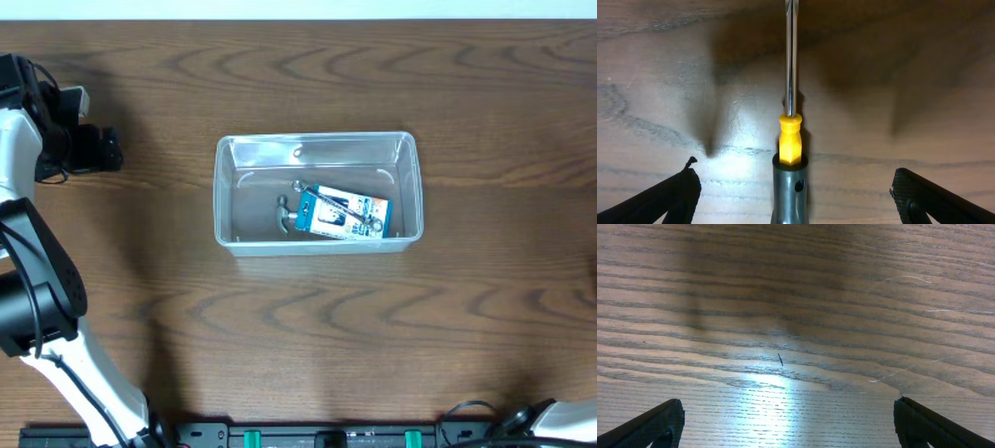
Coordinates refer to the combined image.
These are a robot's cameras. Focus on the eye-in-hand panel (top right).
| the yellow-collared screwdriver at (790, 134) distance from fingertips (centimeters) | 2.5 |
